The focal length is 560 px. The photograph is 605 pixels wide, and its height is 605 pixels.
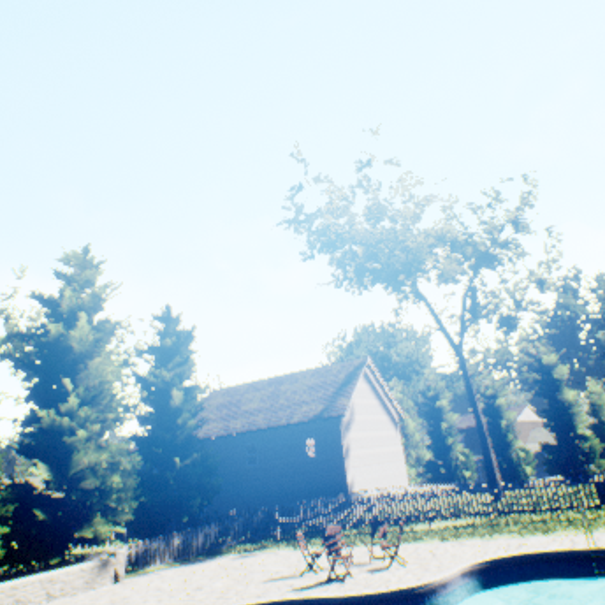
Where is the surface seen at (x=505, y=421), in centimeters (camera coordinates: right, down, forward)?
(1830, 1029, 5283)

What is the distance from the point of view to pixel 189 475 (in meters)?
30.0

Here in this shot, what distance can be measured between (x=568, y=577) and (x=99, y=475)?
56.3ft

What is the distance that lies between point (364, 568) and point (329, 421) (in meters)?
22.9

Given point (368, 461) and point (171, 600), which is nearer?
point (171, 600)

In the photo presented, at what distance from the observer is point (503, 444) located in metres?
53.1

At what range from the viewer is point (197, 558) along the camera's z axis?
26211 millimetres

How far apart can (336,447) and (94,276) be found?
827 inches

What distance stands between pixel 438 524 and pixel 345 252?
19.5 meters

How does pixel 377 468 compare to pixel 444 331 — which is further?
pixel 377 468

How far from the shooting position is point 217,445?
150ft

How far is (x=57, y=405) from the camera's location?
2552 centimetres

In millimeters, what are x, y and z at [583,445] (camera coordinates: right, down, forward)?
(23531, 11630, 49466)

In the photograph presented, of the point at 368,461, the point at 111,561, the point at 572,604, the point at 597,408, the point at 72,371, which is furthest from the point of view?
the point at 597,408

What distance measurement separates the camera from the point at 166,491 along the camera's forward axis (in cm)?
2993

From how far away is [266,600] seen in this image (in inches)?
603

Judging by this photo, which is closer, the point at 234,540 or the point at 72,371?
the point at 72,371

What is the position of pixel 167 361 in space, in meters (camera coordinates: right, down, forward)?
(-7.46, 3.06, 32.30)

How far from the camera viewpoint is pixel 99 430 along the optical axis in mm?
25127

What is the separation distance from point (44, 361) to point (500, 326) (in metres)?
26.6

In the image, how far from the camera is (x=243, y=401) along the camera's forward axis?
1911 inches

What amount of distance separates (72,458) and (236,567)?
7.63 metres

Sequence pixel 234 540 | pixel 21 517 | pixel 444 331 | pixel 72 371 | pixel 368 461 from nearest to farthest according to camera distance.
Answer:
pixel 21 517 < pixel 72 371 < pixel 234 540 < pixel 444 331 < pixel 368 461
